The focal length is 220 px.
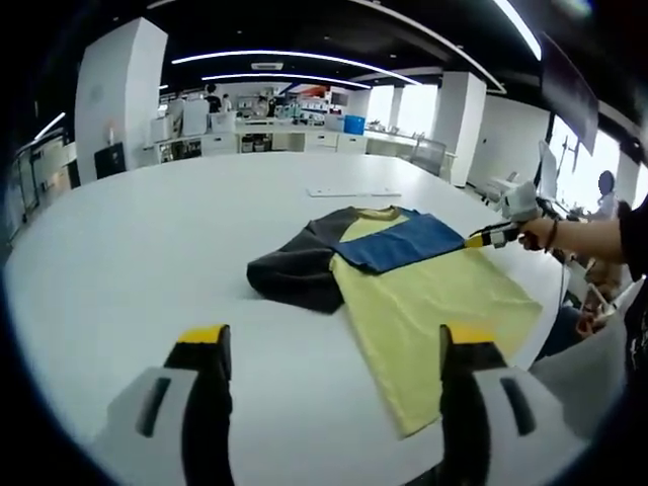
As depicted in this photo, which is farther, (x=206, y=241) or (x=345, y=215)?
(x=345, y=215)

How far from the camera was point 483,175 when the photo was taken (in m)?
3.72

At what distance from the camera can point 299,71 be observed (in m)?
4.87

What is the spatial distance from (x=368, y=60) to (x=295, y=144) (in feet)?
11.87

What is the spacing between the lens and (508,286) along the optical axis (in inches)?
12.58

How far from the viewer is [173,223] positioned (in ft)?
1.24

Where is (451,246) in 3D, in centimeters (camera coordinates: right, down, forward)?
(25.2, 1.4, 41.0)

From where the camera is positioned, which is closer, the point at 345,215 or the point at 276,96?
the point at 345,215

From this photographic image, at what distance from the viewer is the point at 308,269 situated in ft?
1.00

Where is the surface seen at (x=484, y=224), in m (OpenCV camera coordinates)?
(0.489, -0.051, 0.567)

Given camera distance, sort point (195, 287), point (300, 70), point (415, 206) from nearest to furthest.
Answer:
point (195, 287), point (415, 206), point (300, 70)

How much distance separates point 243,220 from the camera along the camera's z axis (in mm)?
420

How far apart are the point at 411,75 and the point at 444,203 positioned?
18.564 feet

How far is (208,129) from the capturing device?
183.0cm

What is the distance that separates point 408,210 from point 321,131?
2.18 metres

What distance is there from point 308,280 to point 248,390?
162 millimetres

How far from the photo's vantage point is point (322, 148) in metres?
2.34

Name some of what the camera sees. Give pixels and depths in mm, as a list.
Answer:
- yellow garment (430,315): 261 mm
- white table (152,233): 337 mm
- flat white strip (348,190): 621 mm
